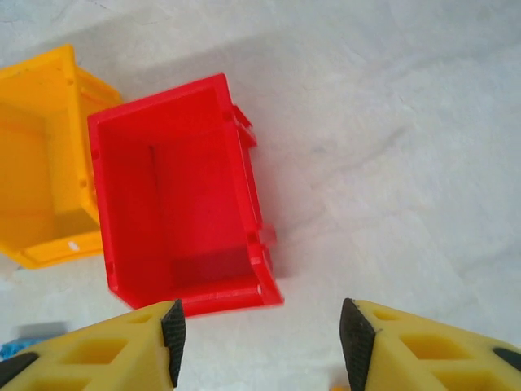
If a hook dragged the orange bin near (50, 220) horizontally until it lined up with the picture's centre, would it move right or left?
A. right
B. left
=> A. right
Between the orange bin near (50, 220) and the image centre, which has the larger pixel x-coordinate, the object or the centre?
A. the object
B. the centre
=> B. the centre
